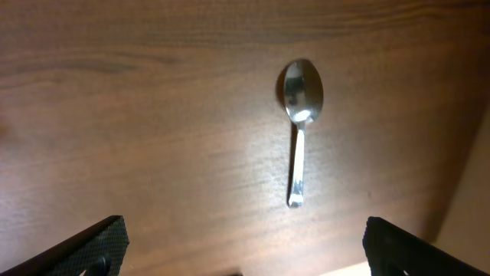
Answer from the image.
Along the tool's pointing axis, how far past the tip is the shiny metal spoon seen at (303, 89)? Tell me briefly.
Still 0.177 m.
left or right of the gripper, the shiny metal spoon seen at (303, 89)? Tell me briefly.
Right, that's it.
In the tool frame, where vertically is the shiny metal spoon seen at (303, 89) compared with the gripper's line of pointing? Tell me briefly.
Roughly 0.011 m up.
